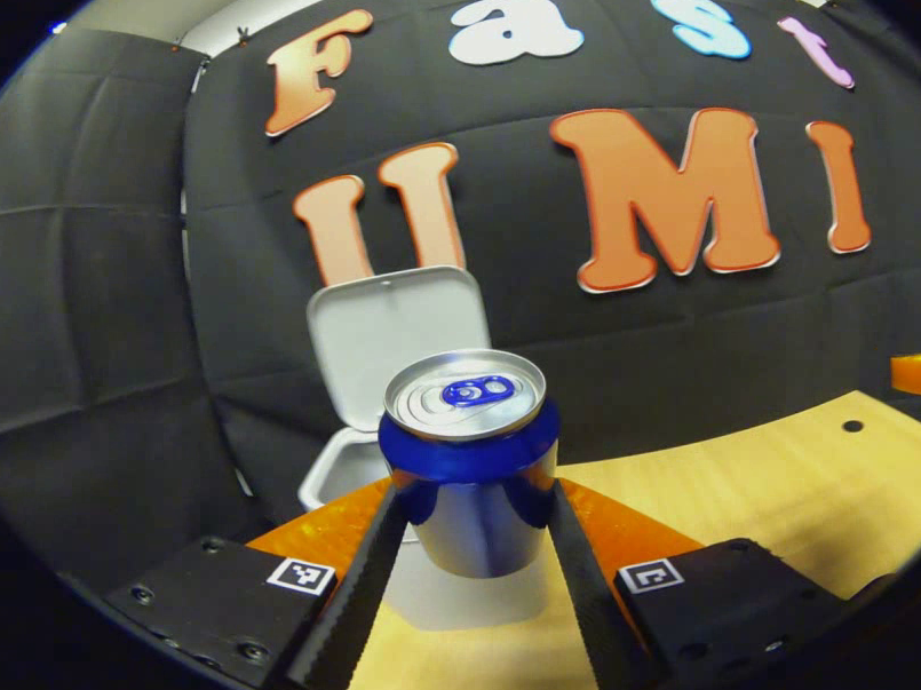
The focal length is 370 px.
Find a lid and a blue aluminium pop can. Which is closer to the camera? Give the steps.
Lid: at (396, 317), depth: about 43.8 cm
Blue aluminium pop can: at (467, 428), depth: about 9.5 cm
Depths: 9.5 < 43.8
Closer to the camera: blue aluminium pop can
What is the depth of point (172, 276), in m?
0.618
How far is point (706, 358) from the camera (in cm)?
56.3
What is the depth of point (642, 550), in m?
0.074
